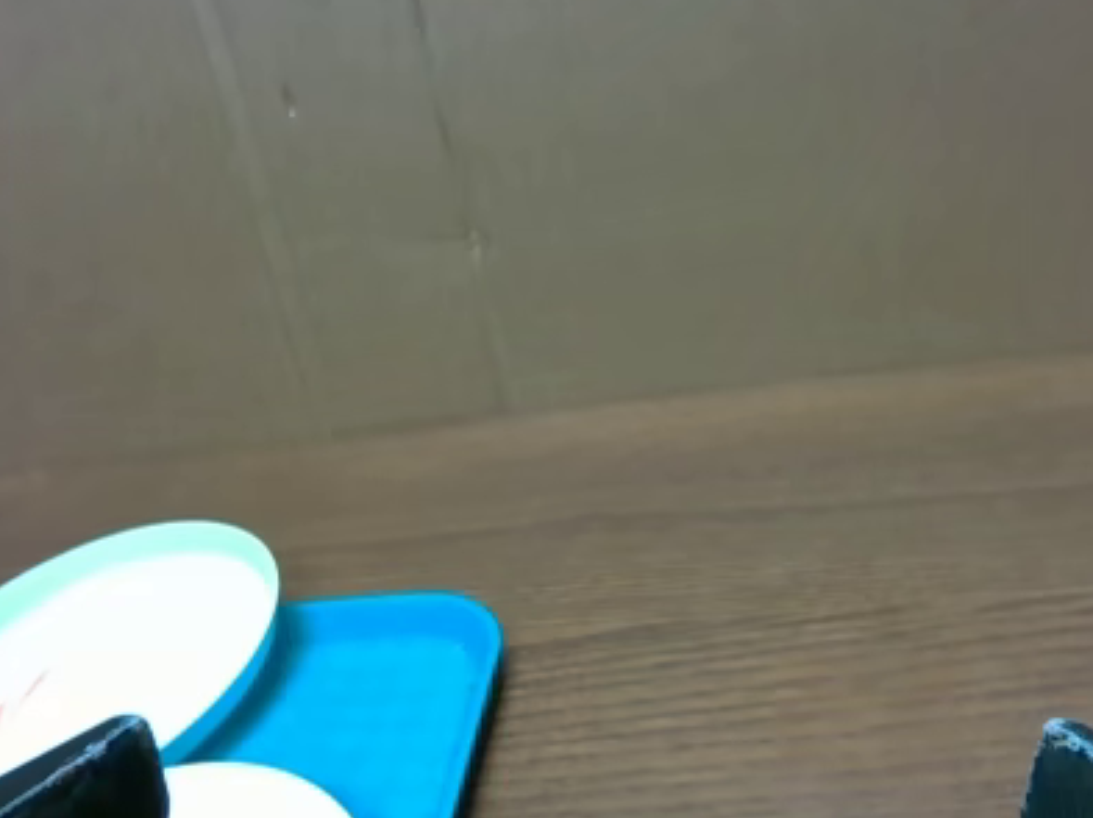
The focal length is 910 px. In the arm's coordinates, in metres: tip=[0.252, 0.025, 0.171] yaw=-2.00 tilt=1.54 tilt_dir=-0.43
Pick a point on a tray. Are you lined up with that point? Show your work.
Tray: pixel (365, 705)
Where the gripper would land if it went straight down: below the image
Error right in the image ≈ -0.132 m
Error up in the image ≈ 0.228 m
Image right, in the arm's axes = (cos(yaw), sin(yaw)) = (cos(-2.00), sin(-2.00)) = (-0.416, -0.909)
Image up, in the arm's axes = (-sin(yaw), cos(yaw)) = (0.909, -0.416)
Move = error right · image right + error up · image up = -0.132 · (-0.416, -0.909) + 0.228 · (0.909, -0.416) = (0.262, 0.025) m
New position = tip + move = (0.252, 0.025) + (0.262, 0.025) = (0.514, 0.050) m
Length of the move = √(0.262² + 0.025²) = 0.263 m
Lined up (within 0.02 m)? 0.263 ≥ 0.02, so no
